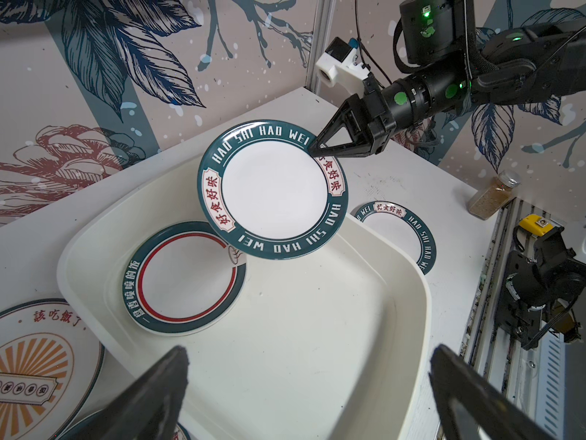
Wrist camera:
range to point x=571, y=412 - 14.3 in.
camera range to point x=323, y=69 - 12.6 in.
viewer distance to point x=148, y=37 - 18.5 in.
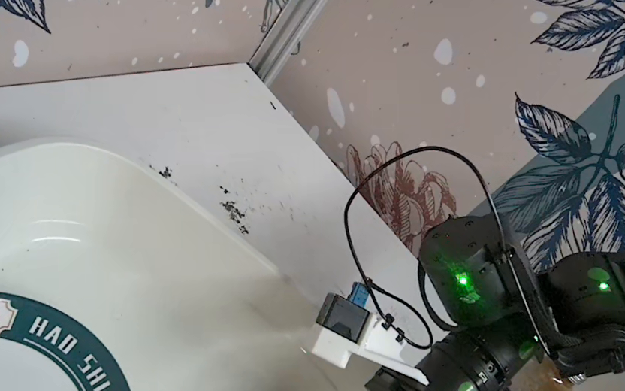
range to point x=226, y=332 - 18.0 in.
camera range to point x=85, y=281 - 16.3 in.
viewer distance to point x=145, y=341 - 16.4 in.
